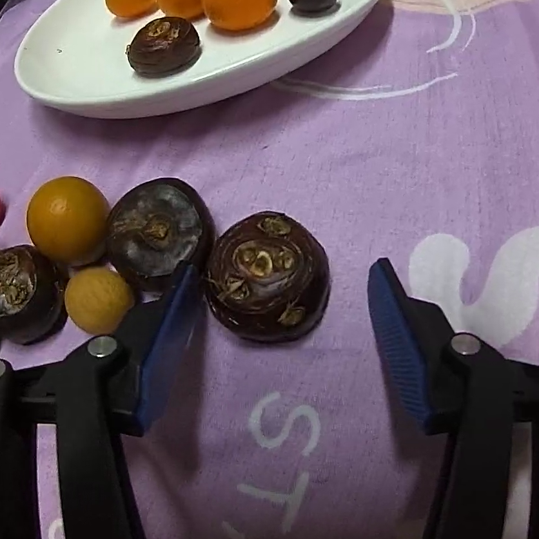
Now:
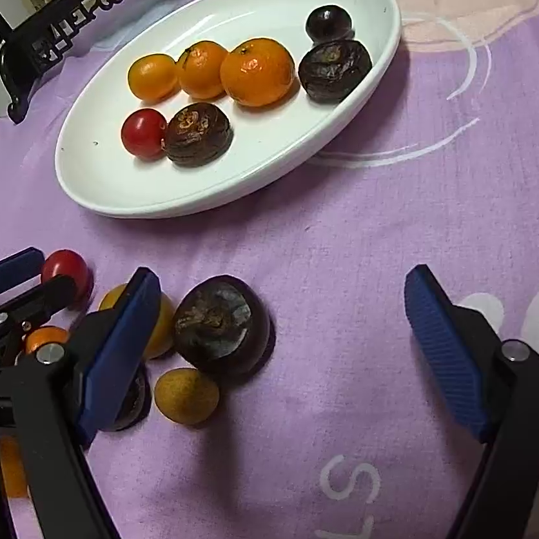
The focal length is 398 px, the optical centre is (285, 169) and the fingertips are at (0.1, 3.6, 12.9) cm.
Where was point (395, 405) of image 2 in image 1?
[343, 341]
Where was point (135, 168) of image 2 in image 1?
[95, 72]
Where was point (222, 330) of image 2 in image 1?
[165, 242]
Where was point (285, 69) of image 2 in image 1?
out of view
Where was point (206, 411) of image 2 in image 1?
[116, 318]
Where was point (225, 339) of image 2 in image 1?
[169, 254]
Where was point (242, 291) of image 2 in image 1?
[192, 199]
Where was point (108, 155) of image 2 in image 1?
[70, 61]
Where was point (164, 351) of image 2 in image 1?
[94, 257]
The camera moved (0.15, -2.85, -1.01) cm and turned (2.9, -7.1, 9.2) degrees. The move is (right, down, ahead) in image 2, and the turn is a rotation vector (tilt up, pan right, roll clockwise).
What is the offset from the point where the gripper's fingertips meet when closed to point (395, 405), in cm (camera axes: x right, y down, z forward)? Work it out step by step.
Match in image 1: (343, 341)
Lens distortion: too large to triangulate
Depth by eye ≈ 11.7 cm
Right of the camera ≈ 3.8 cm
Down from the camera ≈ 8.2 cm
From the fingertips = (right, down, depth) - fingertips = (3.8, 8.2, 11.7) - (0.1, 3.6, 12.9) = (3.7, 4.6, -1.2) cm
Between the fingers? no
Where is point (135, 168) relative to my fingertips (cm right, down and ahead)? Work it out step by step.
Match in image 1: (95, 72)
Lens distortion: too large to triangulate
Depth by eye ≈ 24.8 cm
Right of the camera ≈ -9.9 cm
Down from the camera ≈ -0.1 cm
From the fingertips = (right, down, depth) - fingertips = (-9.9, -0.1, 24.8) - (0.1, 3.6, 12.9) = (-10.0, -3.7, 11.9) cm
Between the fingers? no
